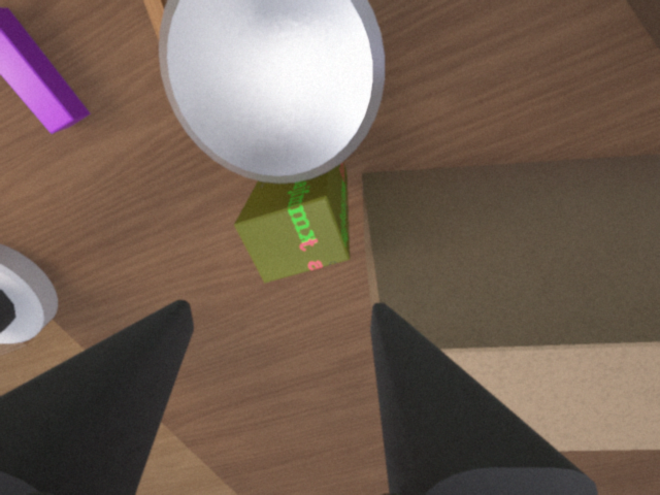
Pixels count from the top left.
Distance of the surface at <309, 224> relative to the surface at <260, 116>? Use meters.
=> 0.046 meters
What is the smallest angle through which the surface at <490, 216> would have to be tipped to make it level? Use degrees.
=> 90°
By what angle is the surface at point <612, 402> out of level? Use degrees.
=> 0°
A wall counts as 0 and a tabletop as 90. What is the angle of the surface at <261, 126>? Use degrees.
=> 90°
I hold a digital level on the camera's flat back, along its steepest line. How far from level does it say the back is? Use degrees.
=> 30°
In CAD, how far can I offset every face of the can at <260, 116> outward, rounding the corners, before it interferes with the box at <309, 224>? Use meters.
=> 0.011 meters
